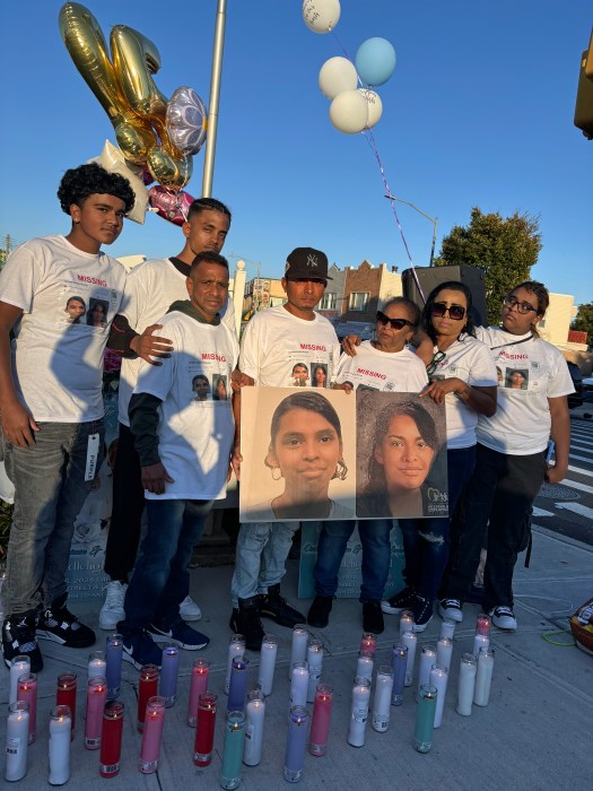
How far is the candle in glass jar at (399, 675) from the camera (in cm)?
299.0
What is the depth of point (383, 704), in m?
2.72
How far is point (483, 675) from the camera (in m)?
3.06
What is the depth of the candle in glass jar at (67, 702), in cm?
241.4
